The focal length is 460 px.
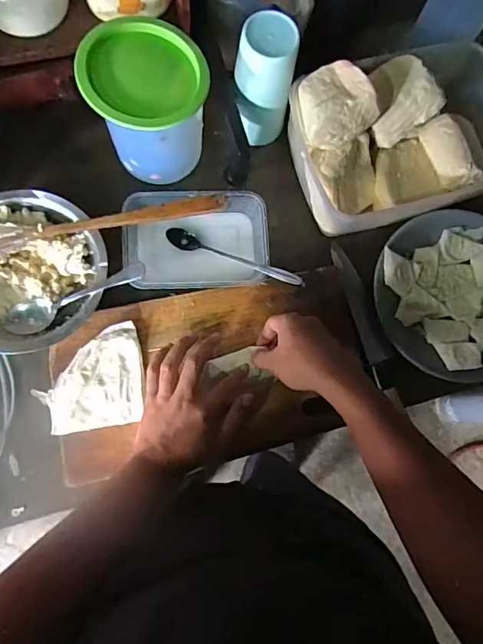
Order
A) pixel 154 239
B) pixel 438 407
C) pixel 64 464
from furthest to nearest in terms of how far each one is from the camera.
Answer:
pixel 438 407 > pixel 154 239 > pixel 64 464

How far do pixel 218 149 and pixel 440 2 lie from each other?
317 millimetres

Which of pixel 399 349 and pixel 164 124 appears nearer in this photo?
pixel 164 124

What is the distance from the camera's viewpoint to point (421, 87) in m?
0.523

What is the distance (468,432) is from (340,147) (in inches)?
45.60

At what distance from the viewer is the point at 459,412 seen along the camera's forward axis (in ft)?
4.535

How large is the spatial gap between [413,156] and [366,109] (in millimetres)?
114

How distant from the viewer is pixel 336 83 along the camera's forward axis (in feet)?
1.693

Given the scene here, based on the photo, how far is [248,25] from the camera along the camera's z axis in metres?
0.486

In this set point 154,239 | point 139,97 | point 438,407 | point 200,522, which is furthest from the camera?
point 438,407

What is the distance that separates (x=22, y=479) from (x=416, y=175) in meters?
0.595

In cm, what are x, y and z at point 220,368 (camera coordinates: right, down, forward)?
(-2.5, 5.4, 54.3)

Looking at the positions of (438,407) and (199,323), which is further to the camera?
(438,407)

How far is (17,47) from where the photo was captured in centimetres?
49.7

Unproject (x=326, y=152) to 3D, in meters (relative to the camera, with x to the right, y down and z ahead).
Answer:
(0.097, -0.194, 0.530)

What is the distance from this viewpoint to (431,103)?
52.8cm

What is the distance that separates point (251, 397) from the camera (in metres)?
0.517

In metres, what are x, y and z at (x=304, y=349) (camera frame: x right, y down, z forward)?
(0.062, 0.027, 0.455)

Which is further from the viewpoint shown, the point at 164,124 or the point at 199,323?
the point at 199,323

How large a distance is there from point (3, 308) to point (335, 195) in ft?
1.340

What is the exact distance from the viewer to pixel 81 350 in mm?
533

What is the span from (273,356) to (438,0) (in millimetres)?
470

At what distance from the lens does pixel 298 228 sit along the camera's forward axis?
2.063 feet
